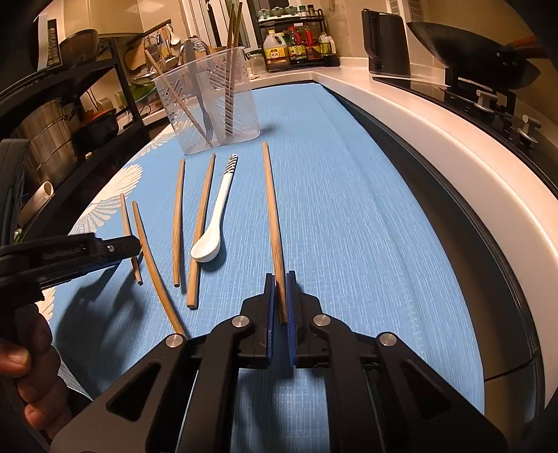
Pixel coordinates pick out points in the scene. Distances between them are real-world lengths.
<question>How much distance lies between pixel (x=341, y=173) and pixel (x=375, y=239), point to point?</question>
<answer>9.1 cm.</answer>
<question>How far into the scene is the white counter at (x=453, y=146), counting from the camera?</question>
<answer>12.3 cm.</answer>
<question>Please report the distance between the lens and the black-striped handle at (x=215, y=223).</question>
<answer>17.7 cm.</answer>
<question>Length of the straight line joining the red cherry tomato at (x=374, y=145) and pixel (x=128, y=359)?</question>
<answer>Red cherry tomato not found.</answer>
<question>what depth is pixel (x=382, y=117) at</question>
<answer>25.1 cm.</answer>
